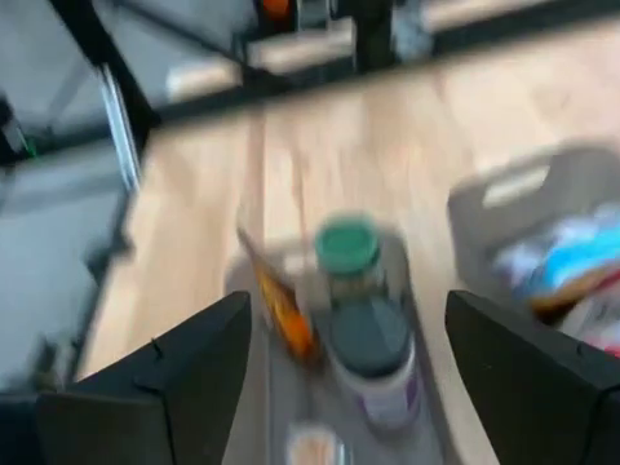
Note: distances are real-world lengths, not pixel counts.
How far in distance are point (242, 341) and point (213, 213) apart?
1.354ft

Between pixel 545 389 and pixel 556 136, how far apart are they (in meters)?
0.454

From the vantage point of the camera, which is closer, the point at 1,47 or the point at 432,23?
the point at 432,23

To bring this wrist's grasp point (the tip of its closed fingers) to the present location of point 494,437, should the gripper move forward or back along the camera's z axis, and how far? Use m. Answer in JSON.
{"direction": "back", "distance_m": 0.024}

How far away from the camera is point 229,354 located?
0.086 metres

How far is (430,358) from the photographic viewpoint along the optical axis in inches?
12.81

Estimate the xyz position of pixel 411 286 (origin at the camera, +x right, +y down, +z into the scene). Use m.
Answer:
(0.089, 0.047, 0.369)

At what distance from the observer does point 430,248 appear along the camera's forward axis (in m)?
0.391

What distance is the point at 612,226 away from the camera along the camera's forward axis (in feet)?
0.738

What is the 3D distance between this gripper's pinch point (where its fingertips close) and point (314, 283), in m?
0.288

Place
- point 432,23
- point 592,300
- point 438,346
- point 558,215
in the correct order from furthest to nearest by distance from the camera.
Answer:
point 432,23 > point 558,215 > point 438,346 > point 592,300

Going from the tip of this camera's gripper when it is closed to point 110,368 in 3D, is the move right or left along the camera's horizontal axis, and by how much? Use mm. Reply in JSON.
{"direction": "left", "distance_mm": 41}

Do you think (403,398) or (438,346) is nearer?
(403,398)

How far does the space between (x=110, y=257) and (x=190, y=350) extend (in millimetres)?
467

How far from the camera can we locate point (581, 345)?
73mm

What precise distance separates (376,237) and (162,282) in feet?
0.880

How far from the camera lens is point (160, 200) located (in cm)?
53.4

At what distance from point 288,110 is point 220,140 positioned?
10.6 cm

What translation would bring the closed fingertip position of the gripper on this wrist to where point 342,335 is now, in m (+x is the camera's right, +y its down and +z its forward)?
(0.009, 0.038, 0.122)

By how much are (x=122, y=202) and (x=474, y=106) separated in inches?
18.32

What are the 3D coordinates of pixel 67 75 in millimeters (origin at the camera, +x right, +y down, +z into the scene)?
(-1722, -1115, 2935)

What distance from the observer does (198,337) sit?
0.076 m

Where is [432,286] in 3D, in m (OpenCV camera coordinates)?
(0.107, 0.047, 0.366)

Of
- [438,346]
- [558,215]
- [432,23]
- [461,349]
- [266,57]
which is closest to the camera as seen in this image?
[461,349]

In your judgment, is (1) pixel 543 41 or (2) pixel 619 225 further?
(1) pixel 543 41

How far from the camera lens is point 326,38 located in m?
0.677

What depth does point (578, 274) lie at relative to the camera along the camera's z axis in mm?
223
